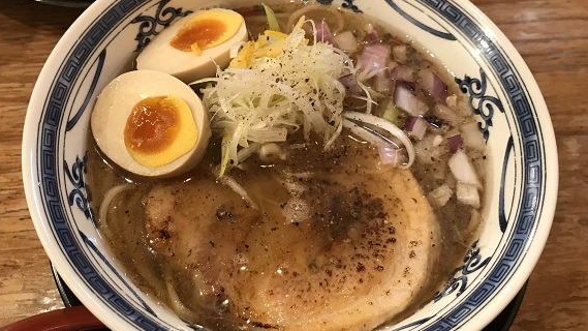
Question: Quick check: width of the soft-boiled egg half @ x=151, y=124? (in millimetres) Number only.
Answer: 44

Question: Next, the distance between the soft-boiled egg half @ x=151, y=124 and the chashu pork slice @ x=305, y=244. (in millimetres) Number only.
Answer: 82

